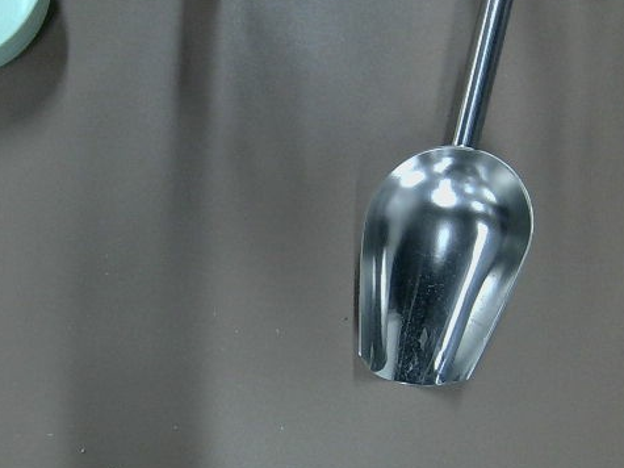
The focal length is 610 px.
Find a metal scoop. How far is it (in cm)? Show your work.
Position in the image: (449, 217)
Endpoints: (398, 165), (531, 217)
Size in the image = √((531 − 398)² + (217 − 165)²) = 143 px
Physical size ≈ 8.1 cm
Distance = focal length × physical size / size in the image = 610 × 8.1 / 143 = 34.6 cm
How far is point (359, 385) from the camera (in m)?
0.395
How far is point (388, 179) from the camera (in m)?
0.361
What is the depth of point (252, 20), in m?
0.409
